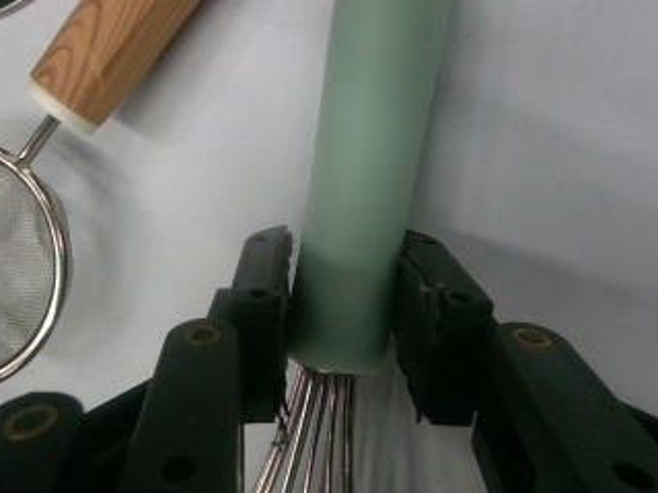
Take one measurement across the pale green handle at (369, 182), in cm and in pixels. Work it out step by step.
Real size ≈ 1.9 cm
Edge pixels: (313, 173), (413, 189)
Size in the image = √((413 − 313)² + (189 − 173)²) = 101 px
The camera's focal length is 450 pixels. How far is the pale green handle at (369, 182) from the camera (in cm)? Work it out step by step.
Depth = focal length × real size / size in the image = 450 × 1.9 / 101 = 8.5 cm
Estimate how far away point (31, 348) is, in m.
0.12
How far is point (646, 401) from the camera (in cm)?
9.4
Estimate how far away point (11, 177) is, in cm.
15.1
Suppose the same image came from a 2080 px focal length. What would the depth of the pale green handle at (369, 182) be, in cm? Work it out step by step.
Depth = focal length × real size / size in the image = 2080 × 1.9 / 101 = 39.1 cm
